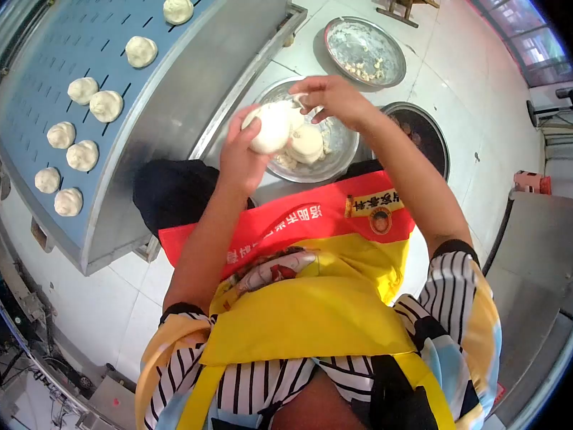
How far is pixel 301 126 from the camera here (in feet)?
2.51

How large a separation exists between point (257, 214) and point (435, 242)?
37.6 centimetres

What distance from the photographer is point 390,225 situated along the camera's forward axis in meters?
0.44

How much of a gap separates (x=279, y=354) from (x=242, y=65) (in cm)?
78.3

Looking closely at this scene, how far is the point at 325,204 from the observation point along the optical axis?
1.649 ft

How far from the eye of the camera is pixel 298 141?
2.462ft

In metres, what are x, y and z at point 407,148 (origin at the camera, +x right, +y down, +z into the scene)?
(0.172, -0.092, 0.265)

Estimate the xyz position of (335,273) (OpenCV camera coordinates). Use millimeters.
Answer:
(91, 108, 390)

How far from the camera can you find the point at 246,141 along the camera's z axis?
27.7cm

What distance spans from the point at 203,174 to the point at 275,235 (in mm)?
208

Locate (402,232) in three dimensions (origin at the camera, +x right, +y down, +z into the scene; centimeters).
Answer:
(24.9, 3.8, 42.2)

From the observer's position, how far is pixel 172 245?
1.271ft

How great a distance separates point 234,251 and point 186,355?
10.87 inches

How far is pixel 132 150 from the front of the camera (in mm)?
333

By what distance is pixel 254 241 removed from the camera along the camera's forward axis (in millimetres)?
475

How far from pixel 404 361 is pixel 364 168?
54.2cm

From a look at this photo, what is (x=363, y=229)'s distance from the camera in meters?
0.47
